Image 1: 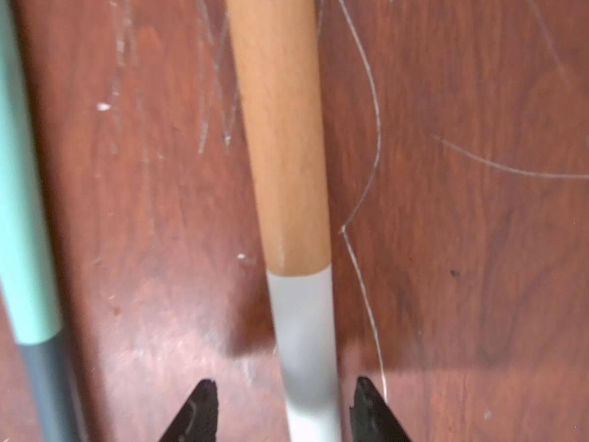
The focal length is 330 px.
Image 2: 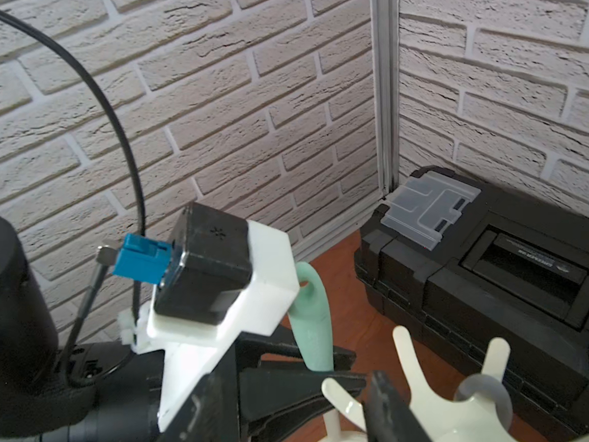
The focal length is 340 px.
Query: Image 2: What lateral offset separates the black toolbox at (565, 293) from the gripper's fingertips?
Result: Right 28.9 centimetres
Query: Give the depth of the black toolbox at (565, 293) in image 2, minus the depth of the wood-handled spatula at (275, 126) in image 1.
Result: 29.6 centimetres
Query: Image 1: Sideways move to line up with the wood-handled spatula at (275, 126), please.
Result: Left 0.3 centimetres
